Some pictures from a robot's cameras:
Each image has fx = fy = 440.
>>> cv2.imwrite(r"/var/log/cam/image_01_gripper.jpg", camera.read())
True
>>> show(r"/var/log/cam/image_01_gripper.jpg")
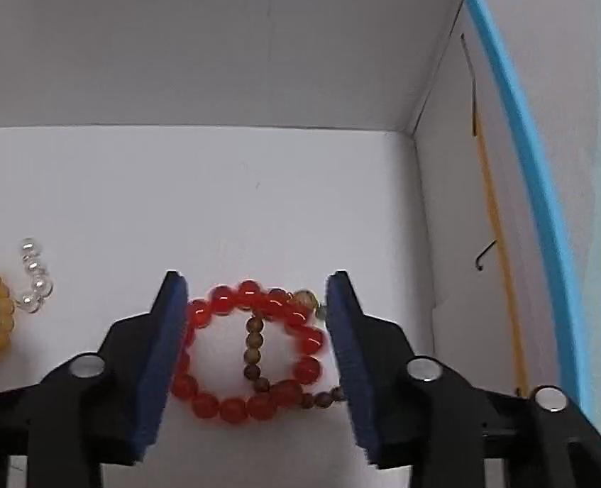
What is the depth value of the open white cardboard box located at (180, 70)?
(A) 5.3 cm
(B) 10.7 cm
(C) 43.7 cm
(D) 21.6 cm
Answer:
D
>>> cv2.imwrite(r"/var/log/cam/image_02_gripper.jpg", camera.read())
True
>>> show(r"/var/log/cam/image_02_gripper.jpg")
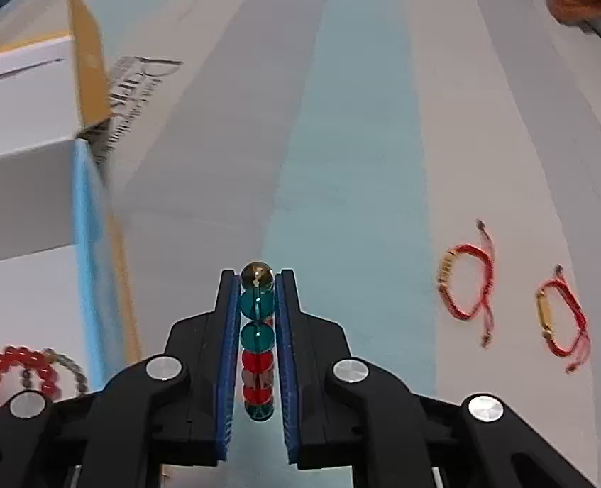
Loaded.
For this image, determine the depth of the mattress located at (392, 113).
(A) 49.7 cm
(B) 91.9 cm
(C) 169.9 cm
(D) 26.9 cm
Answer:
A
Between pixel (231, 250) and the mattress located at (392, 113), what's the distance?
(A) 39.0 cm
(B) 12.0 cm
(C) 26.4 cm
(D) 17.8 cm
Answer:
C
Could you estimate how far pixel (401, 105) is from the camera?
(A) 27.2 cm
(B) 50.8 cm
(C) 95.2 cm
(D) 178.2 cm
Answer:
B
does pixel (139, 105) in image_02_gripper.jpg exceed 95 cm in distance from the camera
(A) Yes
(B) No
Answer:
B
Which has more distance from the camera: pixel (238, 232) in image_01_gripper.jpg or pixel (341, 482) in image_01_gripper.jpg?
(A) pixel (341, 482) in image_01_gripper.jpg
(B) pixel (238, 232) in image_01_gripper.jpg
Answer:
B
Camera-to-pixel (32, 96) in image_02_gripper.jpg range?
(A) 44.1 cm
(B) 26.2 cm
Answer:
A
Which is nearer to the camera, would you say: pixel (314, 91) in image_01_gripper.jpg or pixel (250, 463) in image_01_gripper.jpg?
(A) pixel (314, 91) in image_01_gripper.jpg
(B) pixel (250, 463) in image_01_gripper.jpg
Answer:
B
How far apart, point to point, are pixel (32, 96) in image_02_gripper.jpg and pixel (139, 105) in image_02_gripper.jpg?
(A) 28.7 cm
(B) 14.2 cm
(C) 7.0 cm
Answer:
B
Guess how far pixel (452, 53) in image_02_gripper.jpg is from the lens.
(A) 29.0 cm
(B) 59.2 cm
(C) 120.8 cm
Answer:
B
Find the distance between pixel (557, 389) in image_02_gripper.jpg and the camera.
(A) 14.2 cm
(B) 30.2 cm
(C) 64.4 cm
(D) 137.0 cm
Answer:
B
